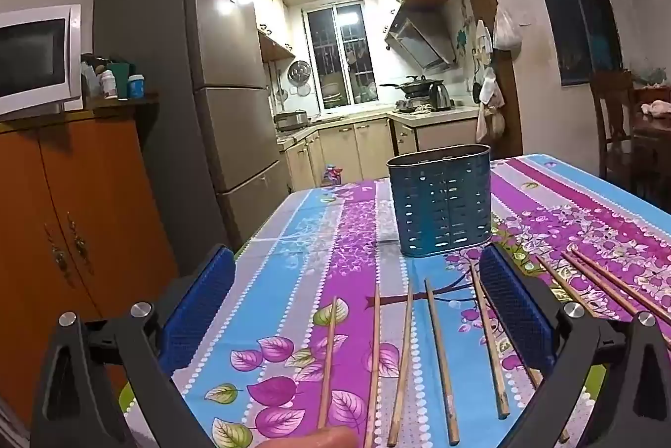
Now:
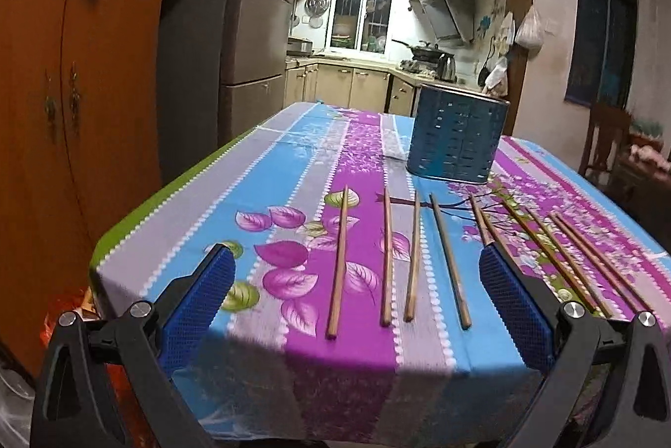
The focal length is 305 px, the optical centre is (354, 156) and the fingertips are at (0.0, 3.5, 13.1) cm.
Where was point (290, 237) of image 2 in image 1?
[279, 372]
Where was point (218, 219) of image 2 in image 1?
[215, 362]
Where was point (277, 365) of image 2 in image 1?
out of view
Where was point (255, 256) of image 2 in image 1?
[248, 397]
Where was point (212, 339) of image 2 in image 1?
out of view
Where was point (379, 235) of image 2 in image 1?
[368, 350]
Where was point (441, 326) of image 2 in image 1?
[427, 446]
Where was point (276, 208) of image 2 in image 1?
[267, 341]
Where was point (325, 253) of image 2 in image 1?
[312, 384]
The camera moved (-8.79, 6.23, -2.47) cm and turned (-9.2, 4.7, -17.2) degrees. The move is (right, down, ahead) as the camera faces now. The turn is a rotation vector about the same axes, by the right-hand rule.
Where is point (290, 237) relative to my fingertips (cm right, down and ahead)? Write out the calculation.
In image 1: (279, 372)
Lens distortion: too large to triangulate
Depth ≈ 28.8 cm
Right of the camera ≈ -6.3 cm
Down from the camera ≈ 8.0 cm
From the fingertips = (right, down, depth) - fingertips = (-6.3, 8.0, 28.8) - (0.0, 3.5, 13.1) = (-6.3, 4.5, 15.7) cm
Between the fingers? no
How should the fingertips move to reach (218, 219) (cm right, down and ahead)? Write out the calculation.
In image 1: (215, 362)
Lens distortion: too large to triangulate
Depth ≈ 29.5 cm
Right of the camera ≈ -14.5 cm
Down from the camera ≈ 6.6 cm
From the fingertips = (right, down, depth) - fingertips = (-14.5, 6.6, 29.5) - (0.0, 3.5, 13.1) = (-14.5, 3.1, 16.4) cm
Between the fingers? no
